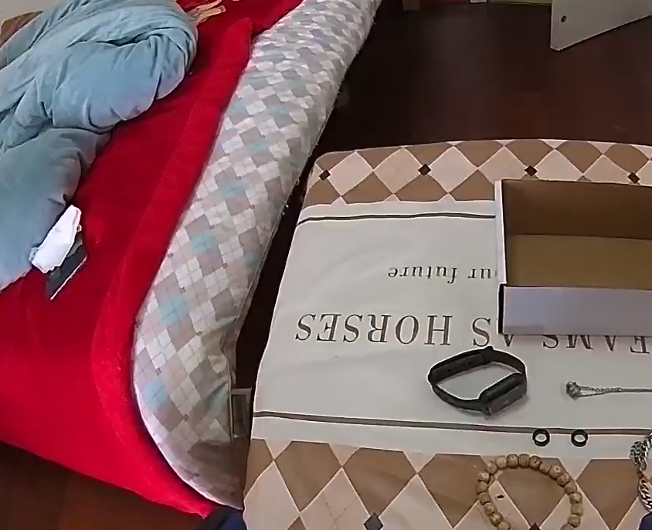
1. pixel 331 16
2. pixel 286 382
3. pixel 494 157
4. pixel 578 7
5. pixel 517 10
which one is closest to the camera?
pixel 286 382

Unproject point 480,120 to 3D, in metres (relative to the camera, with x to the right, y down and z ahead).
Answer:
(0.429, -0.445, 1.320)

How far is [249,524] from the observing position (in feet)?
1.125

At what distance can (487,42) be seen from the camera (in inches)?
65.53

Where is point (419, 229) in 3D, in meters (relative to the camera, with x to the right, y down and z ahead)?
(0.096, -0.037, 0.486)

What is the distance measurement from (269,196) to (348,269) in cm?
19.7

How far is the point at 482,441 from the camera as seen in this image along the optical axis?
1.083 ft

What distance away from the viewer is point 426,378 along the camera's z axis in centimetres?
37.9

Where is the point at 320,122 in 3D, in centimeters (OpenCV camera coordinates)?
(-1.7, -23.5, 76.0)

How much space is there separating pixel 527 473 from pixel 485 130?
1.166 metres

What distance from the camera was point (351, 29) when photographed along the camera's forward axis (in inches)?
37.82

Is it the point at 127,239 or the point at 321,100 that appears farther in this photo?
the point at 321,100

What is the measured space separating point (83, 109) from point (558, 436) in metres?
0.819

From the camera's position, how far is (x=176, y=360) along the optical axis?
1.529 ft

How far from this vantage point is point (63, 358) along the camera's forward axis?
0.467m

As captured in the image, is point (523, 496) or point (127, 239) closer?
point (523, 496)

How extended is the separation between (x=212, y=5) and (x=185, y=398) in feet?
4.091

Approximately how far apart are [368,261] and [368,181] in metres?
0.125

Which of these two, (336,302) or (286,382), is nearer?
(286,382)

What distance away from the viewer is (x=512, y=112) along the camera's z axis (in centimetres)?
131.7

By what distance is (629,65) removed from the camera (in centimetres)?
140.4

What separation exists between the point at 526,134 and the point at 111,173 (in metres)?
1.068

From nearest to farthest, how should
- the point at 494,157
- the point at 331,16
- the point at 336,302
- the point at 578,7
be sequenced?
the point at 336,302 → the point at 494,157 → the point at 331,16 → the point at 578,7
